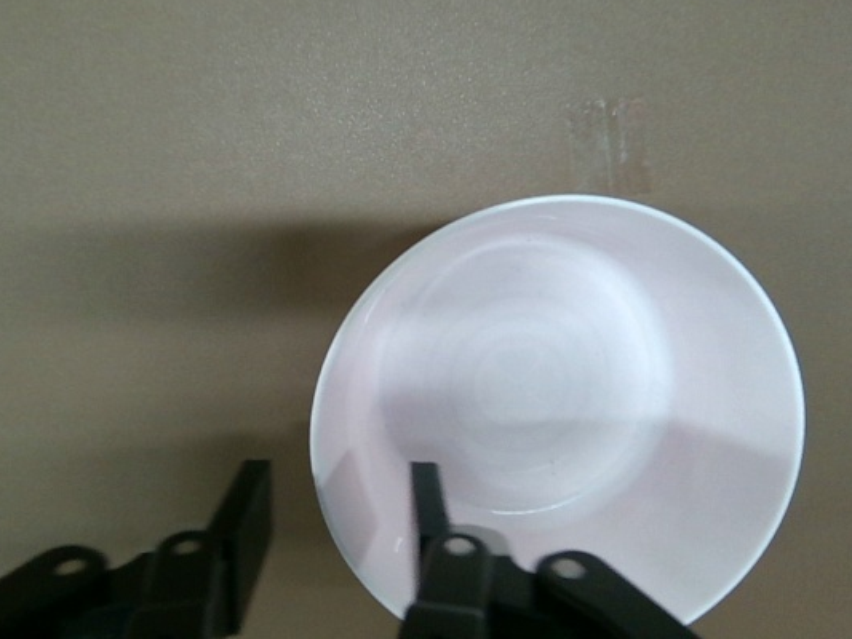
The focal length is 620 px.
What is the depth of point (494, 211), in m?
0.15
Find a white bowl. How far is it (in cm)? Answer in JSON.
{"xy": [590, 368], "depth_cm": 19.2}
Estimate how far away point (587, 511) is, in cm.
19.3
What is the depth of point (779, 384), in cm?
15.5
